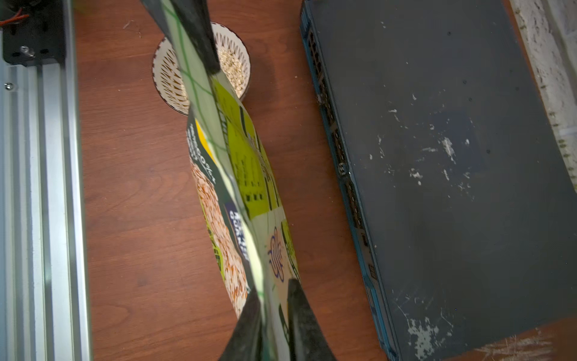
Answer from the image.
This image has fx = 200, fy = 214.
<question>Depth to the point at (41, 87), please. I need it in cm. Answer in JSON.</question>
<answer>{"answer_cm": 27.7}</answer>
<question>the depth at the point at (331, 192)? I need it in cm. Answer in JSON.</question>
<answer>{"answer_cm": 28.9}</answer>
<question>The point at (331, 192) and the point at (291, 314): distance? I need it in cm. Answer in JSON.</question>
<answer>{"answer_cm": 23.0}</answer>
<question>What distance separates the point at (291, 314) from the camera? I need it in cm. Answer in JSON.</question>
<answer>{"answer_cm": 7.2}</answer>
